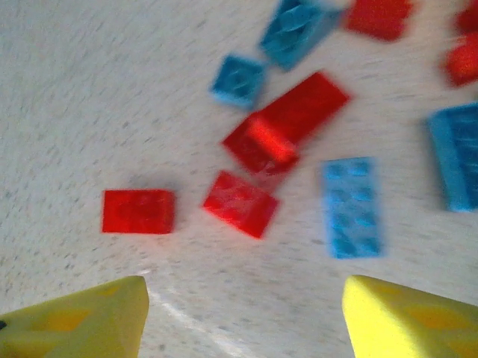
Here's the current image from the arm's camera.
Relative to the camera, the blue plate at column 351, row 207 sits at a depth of 184 millimetres.
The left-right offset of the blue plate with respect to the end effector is 68 millimetres right.
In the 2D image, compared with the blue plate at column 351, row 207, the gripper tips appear lower.
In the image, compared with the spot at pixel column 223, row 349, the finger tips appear higher.
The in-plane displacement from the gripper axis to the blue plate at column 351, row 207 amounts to 68 millimetres right and 24 millimetres down.
